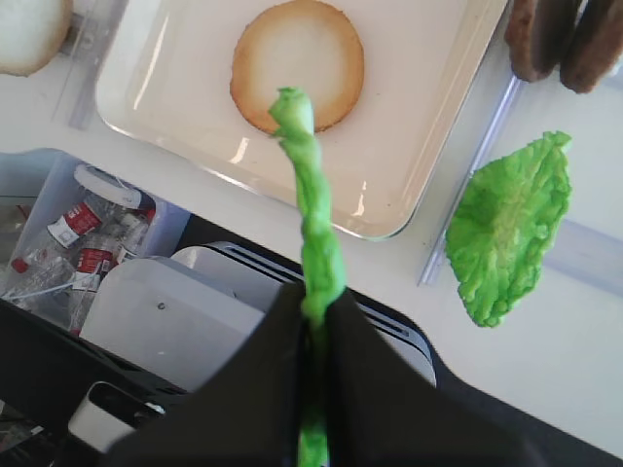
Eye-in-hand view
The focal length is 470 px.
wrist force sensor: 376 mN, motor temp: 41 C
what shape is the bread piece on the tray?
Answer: Round, like a disc
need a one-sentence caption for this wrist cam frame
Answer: A gripper holds a green lettuce leaf above a table with a bun slice on a cream tray.
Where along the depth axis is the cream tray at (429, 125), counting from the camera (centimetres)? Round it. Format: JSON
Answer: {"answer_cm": 33}
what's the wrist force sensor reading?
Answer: 376 mN
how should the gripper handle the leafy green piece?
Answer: Grip lightly, it's thin and easily crushed
